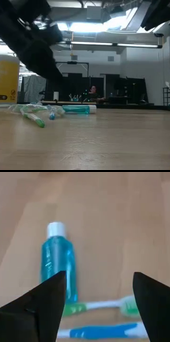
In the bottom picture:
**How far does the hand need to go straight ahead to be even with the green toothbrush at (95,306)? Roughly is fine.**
4 cm.

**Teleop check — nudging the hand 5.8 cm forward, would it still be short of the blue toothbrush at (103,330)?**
No.

